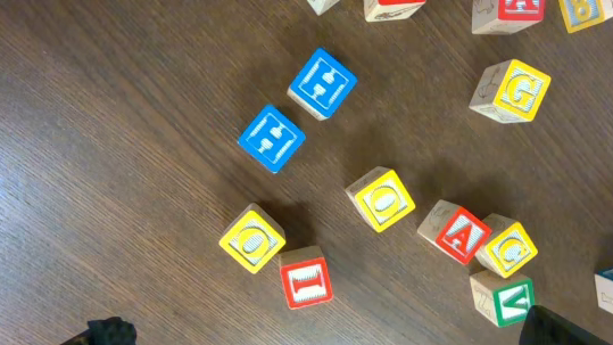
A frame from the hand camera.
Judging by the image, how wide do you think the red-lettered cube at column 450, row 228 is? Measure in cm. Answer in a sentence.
The red-lettered cube at column 450, row 228 is approximately 4.0 centimeters in width.

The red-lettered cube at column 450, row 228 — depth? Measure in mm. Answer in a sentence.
Looking through the camera, the red-lettered cube at column 450, row 228 is about 243 millimeters away.

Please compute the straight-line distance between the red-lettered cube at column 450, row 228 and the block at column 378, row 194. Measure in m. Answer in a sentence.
In the real scene, the red-lettered cube at column 450, row 228 and the block at column 378, row 194 are separated by 0.055 meters, point to point.

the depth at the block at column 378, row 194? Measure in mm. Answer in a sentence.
The distance from the camera to the block at column 378, row 194 is 234 millimeters.

